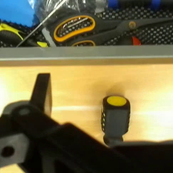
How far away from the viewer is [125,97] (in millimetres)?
315

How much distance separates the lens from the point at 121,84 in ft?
1.011

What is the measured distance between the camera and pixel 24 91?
298 millimetres

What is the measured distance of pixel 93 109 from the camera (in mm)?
325

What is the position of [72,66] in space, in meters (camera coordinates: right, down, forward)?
(-0.016, -0.024, 0.298)

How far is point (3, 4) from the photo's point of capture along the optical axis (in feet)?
1.327

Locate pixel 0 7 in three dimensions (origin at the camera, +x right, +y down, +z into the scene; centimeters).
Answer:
(-13.5, -12.4, 40.6)

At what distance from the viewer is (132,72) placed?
0.301 meters

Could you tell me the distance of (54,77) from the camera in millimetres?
305

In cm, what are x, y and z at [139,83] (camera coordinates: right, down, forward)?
(6.2, -0.4, 30.7)

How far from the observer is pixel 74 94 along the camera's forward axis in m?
0.316

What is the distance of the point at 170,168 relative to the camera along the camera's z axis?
84mm
